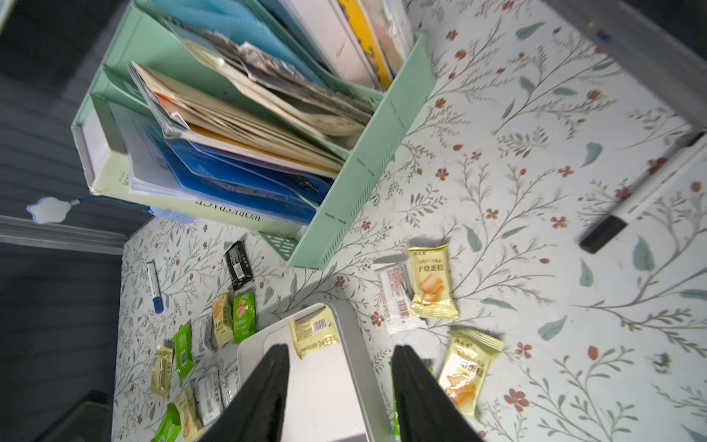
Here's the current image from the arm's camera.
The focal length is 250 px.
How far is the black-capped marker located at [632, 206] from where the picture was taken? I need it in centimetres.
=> roughly 23.4 cm
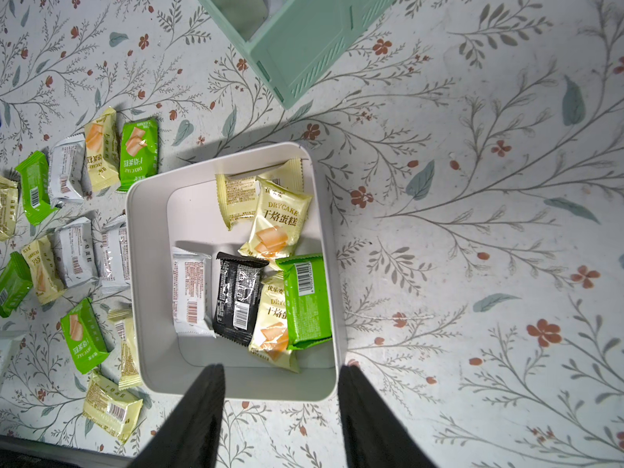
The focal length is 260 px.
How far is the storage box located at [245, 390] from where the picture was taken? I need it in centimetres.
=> roughly 21.7 cm
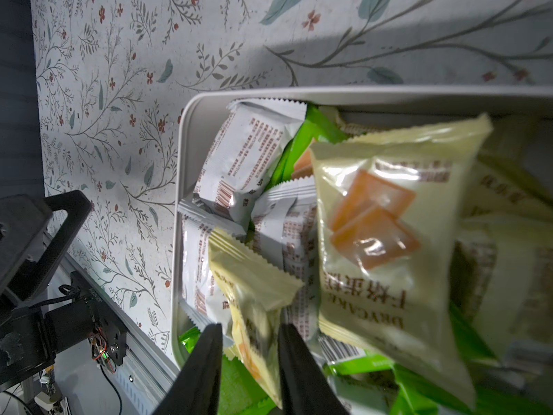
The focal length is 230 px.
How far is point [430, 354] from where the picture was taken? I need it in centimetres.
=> roughly 8.0 cm
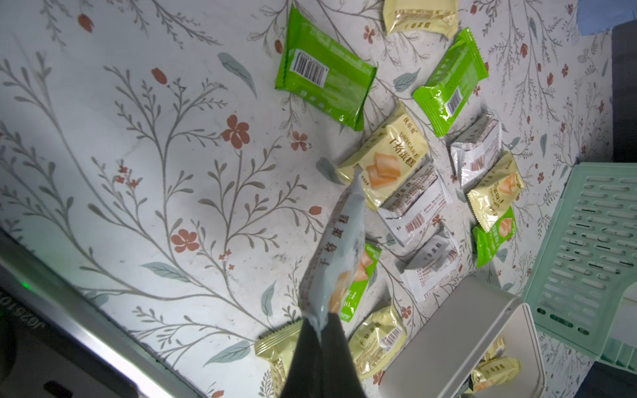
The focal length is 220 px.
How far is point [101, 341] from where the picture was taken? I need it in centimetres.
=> roughly 14.1 cm
